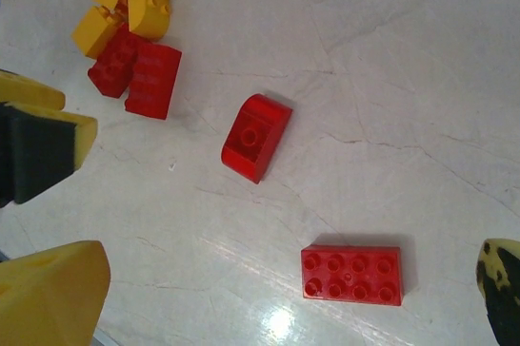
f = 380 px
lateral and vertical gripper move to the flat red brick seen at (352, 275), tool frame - 1.6 in right; 4.8 in down
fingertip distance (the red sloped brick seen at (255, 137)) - 7.3 in
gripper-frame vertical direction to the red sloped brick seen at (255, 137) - down
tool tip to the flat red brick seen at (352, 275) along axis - 4.0 in
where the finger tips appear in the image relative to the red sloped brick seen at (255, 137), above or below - below
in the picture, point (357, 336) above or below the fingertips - below
